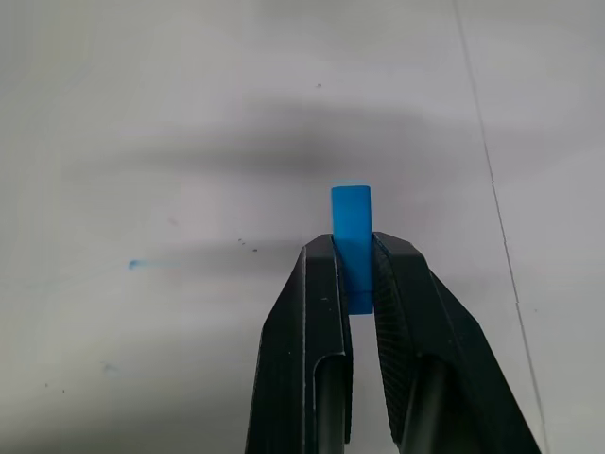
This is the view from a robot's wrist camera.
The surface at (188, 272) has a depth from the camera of 15.4 centimeters.
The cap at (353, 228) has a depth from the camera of 9.3 centimeters.
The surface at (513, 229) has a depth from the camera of 23.8 centimeters.
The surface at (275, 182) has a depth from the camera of 17.9 centimeters.
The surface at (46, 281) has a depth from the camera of 13.7 centimeters.
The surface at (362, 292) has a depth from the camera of 9.2 centimeters.
